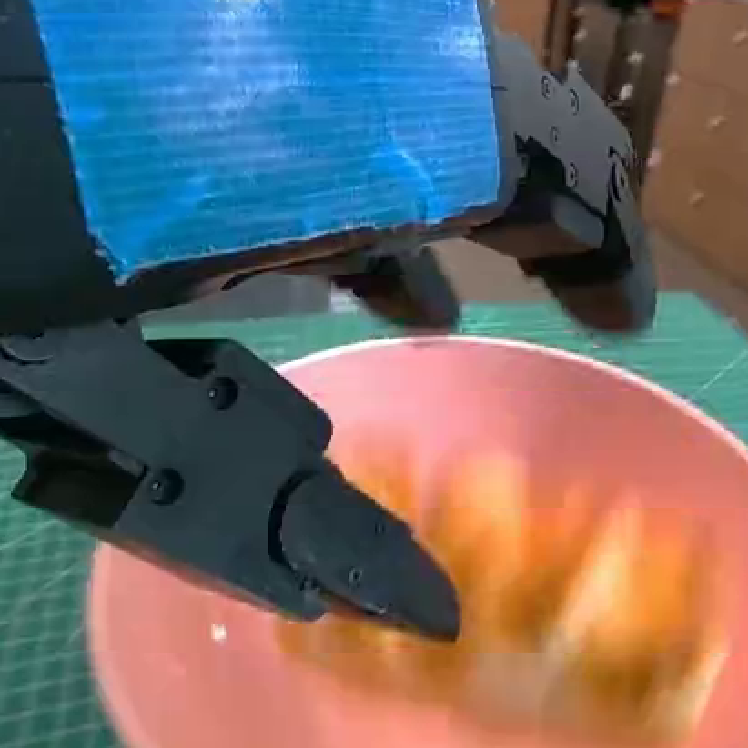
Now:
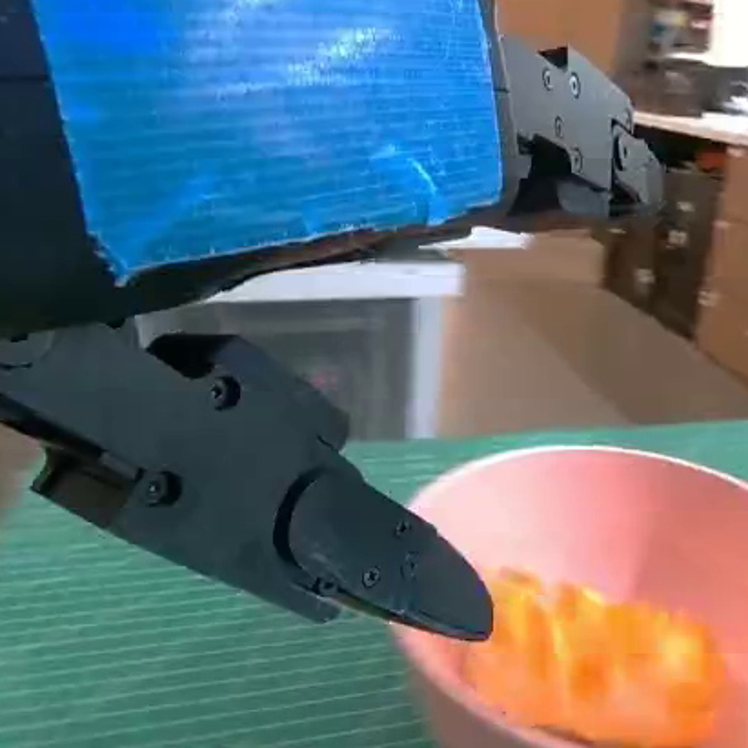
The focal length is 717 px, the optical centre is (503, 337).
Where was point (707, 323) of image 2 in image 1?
[651, 185]
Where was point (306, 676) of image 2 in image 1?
[68, 638]
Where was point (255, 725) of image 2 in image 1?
out of view
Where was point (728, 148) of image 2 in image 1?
out of view
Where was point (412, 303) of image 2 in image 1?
hidden
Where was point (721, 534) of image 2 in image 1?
[621, 449]
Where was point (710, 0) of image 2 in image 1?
out of view
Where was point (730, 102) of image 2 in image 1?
out of view
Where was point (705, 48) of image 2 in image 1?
out of view
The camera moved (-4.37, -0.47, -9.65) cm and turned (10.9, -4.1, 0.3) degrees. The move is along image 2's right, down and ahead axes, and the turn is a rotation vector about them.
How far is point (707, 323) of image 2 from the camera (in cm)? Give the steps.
Match in image 1: (651, 185)
Lens distortion: small
Without the rotation = (651, 185) rotated by (-10.9, 4.1, -0.3) degrees = (701, 321)
Parallax in x = 701 - 707 = -6 px, too small to triangulate
Estimated depth ≈ 274.4 cm
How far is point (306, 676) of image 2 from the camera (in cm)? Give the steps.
Match in image 1: (68, 638)
Lens distortion: small
Without the rotation = (68, 638) rotated by (-10.9, 4.1, -0.3) degrees = (97, 800)
Parallax in x = 97 - 306 = -209 px
Pixels from centre = 97 - 503 = -406 px
Depth = (focal length × move right - pixels from centre × move ahead) / parallax = (717 × (-4.37) - (-406) × (-9.65)) / (-209) = (-3133.29 - 3917.9) / (-209) = -7051.19 / (-209) = 33.7 cm
